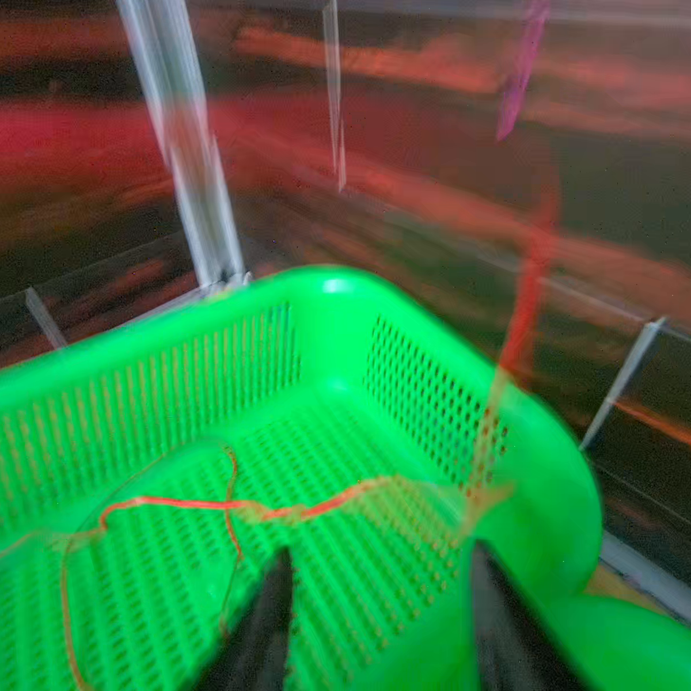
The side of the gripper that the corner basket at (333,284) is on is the left.
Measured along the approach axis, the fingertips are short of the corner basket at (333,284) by 9 inches.
